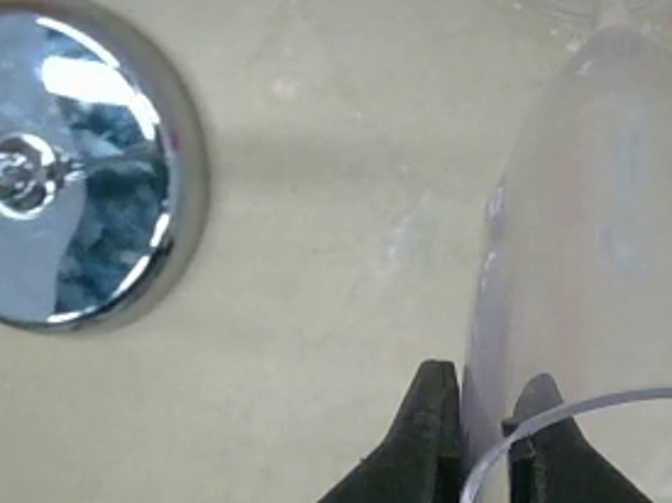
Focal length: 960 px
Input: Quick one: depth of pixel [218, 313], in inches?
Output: around 17.1 in
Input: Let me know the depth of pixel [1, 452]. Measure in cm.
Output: around 49.1 cm
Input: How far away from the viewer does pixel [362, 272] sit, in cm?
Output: around 40.8 cm
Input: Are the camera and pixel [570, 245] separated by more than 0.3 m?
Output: no
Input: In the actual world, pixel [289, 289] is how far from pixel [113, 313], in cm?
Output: around 7.7 cm
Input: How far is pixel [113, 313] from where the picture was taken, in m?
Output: around 0.435 m
